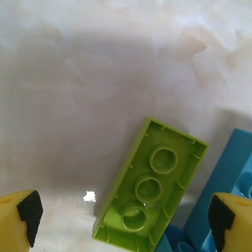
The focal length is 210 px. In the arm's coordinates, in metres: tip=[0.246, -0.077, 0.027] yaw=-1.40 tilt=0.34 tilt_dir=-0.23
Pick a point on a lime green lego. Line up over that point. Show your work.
Lime green lego: pixel (150, 190)
Where the gripper would land: (121, 190)
Offset right in the image ≈ 0.014 m
Offset up in the image ≈ 0.001 m
Image right, in the arm's axes = (cos(yaw), sin(yaw)) = (cos(-1.40), sin(-1.40)) = (0.170, -0.985)
Image up, in the arm's axes = (-sin(yaw), cos(yaw)) = (0.985, 0.170)
Move = offset right * image right + offset up * image up = 0.014 * (0.170, -0.985) + 0.001 * (0.985, 0.170) = (0.003, -0.014) m
Goal = tip + move = (0.246, -0.077) + (0.003, -0.014) = (0.249, -0.091) m
Distance to move = sqrt(0.003^2 + (-0.014)^2) = 0.014 m
Lined up before the move (within 0.02 m)? 0.014 < 0.02, so yes
